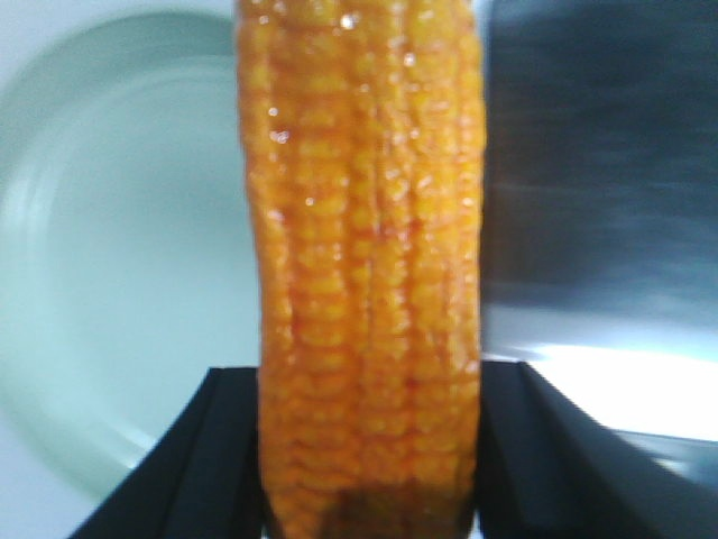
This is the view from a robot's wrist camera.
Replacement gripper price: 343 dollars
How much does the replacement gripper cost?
The replacement gripper costs 343 dollars.

I'd like the distance from the camera to the corn at <365, 282>. I need it in inches. Answer in a sentence.
The z-distance from the camera to the corn at <365, 282> is 3 inches.

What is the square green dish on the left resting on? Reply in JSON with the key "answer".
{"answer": "The pale green dish is round, not square, and it rests on a light-coloured surface."}

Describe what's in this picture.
An orange-yellow ear of corn is held up close to the camera between dark gripper fingers, with a round pale green dish and a dark object blurred behind it.

Need the closer of the plate at <113, 258> and point <440, 78> to the camera. Answer in a sentence.
Comparing the plate at <113, 258> with point <440, 78>, the nearer to the camera is point <440, 78>.

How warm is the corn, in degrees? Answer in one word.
Unknown

